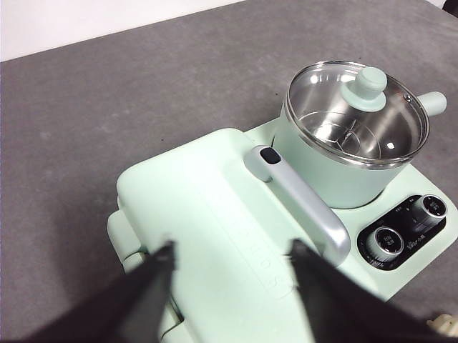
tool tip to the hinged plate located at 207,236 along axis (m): 0.17
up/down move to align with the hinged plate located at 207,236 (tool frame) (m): down: 0.10
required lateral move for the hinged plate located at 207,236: left
